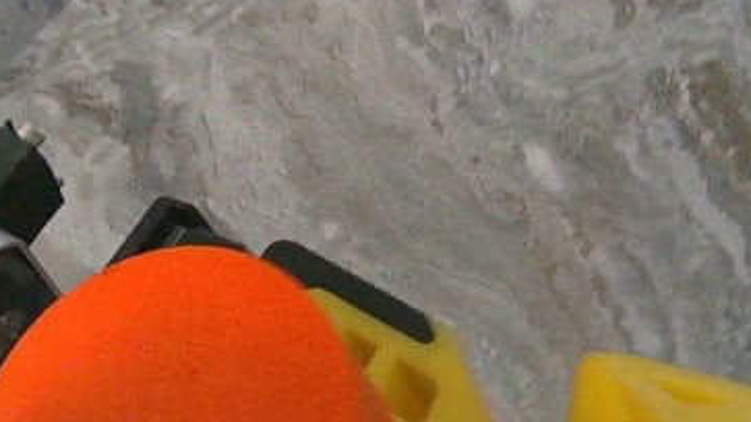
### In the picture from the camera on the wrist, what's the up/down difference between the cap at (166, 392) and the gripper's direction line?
Seen from the wrist camera, the cap at (166, 392) sits off the gripper axis vertically, at 0.2 cm up.

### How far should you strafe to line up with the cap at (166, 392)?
Lining my fingers up with the cap at (166, 392) takes a sideways move of 1.2 cm to the left.

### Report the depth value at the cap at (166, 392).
Relative to the camera, the cap at (166, 392) sits at a depth of 9.1 cm.

